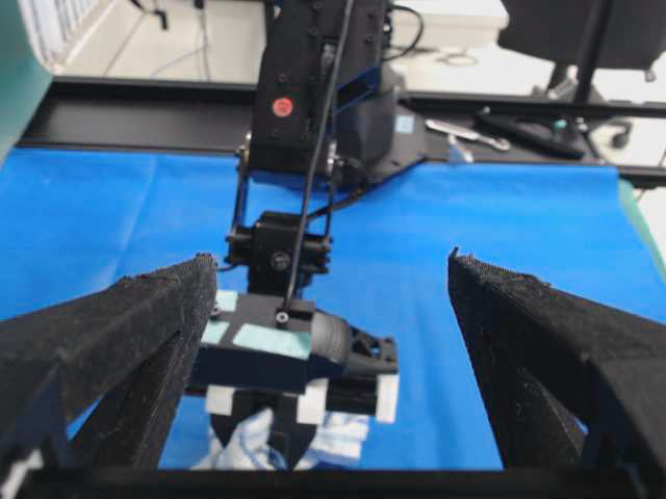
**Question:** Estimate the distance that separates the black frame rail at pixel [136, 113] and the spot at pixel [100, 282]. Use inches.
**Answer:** 13.8

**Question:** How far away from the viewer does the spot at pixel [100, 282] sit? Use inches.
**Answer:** 23.6

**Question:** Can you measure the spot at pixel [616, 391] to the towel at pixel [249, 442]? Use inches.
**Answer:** 11.5

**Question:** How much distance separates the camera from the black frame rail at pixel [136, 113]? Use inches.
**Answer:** 34.6

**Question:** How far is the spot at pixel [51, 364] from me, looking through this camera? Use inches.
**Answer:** 3.6

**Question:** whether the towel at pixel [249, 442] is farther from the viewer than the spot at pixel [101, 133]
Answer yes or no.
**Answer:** no

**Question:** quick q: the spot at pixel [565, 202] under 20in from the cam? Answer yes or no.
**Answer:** no

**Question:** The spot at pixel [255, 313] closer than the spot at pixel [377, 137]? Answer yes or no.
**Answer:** yes

